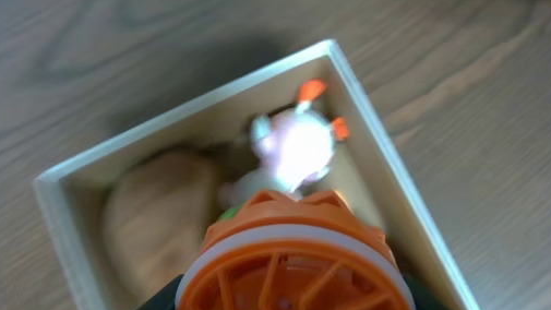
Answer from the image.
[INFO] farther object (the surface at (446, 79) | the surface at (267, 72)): The surface at (446, 79)
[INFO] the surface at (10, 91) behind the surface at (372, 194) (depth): 6cm
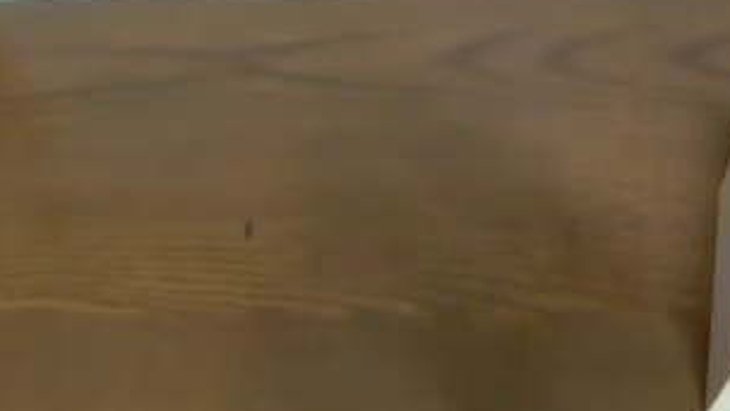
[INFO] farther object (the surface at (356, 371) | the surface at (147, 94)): The surface at (147, 94)
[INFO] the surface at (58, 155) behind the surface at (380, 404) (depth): 17cm
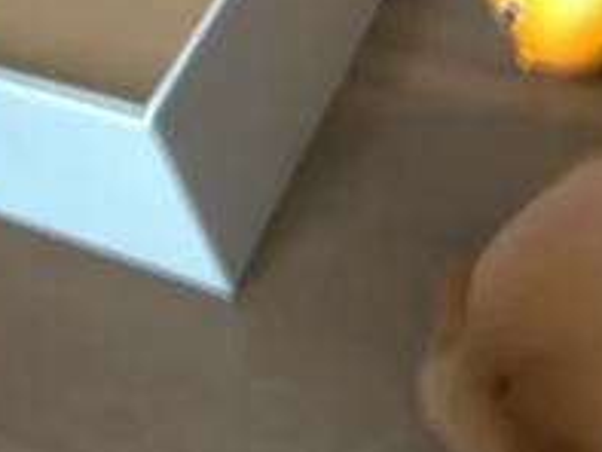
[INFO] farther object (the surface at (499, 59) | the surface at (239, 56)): The surface at (499, 59)
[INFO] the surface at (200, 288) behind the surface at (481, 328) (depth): 9cm
